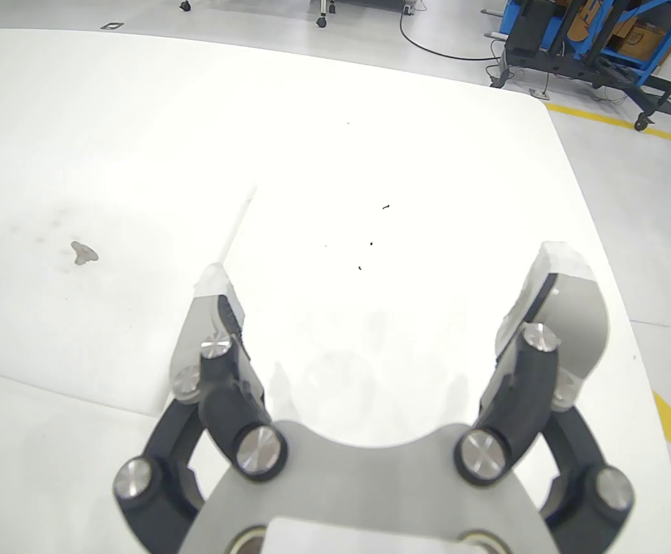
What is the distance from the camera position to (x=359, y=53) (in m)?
1.897

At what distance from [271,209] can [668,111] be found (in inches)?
108.39

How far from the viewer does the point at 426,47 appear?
6.604ft

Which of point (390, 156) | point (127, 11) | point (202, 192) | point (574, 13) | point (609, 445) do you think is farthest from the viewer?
point (127, 11)

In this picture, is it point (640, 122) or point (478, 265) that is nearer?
point (478, 265)

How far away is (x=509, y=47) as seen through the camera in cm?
161.5

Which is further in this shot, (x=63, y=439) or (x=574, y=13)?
(x=574, y=13)

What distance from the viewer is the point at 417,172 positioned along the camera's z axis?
0.997 feet

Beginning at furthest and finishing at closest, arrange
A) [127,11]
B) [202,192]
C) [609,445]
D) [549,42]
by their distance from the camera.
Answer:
[127,11] → [549,42] → [202,192] → [609,445]

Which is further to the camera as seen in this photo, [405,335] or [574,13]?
[574,13]

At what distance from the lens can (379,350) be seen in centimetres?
21.5

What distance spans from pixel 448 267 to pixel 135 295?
24.3 cm

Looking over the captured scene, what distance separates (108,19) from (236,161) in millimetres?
2945

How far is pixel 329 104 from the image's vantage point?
0.360 meters

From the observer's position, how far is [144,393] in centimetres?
20.1

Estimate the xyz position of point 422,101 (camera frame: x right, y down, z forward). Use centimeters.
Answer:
(11.9, -23.4, 37.0)

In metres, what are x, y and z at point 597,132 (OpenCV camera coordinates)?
(1.538, -0.841, 1.511)

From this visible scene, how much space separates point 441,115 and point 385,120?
0.252ft

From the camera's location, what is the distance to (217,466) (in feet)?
0.600

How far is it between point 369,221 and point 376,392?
142 millimetres

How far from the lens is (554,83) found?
1.796m

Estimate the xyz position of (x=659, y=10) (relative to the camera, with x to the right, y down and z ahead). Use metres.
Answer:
(2.176, -1.785, 1.477)

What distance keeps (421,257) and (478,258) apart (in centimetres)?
5.0
